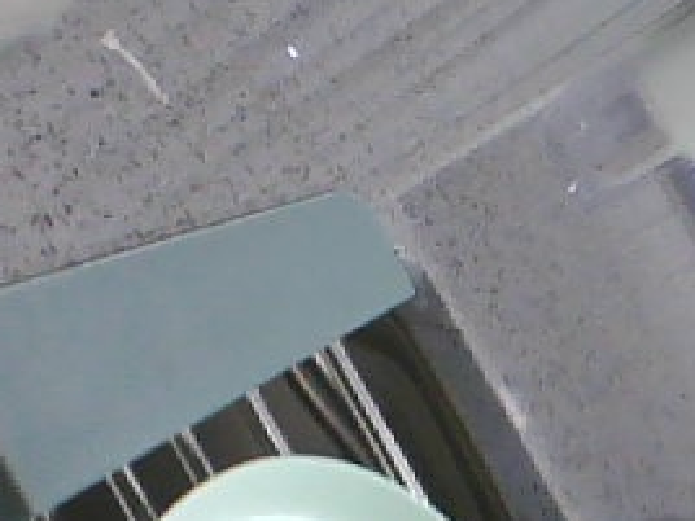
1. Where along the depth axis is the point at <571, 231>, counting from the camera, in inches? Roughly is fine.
24 inches.
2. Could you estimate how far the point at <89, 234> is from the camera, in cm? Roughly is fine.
26 centimeters.
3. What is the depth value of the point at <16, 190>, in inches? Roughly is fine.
10 inches.
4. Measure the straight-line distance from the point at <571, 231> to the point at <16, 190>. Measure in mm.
399 millimeters.
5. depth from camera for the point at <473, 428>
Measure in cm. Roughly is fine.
42 centimeters.
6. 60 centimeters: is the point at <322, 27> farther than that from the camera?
Nope.
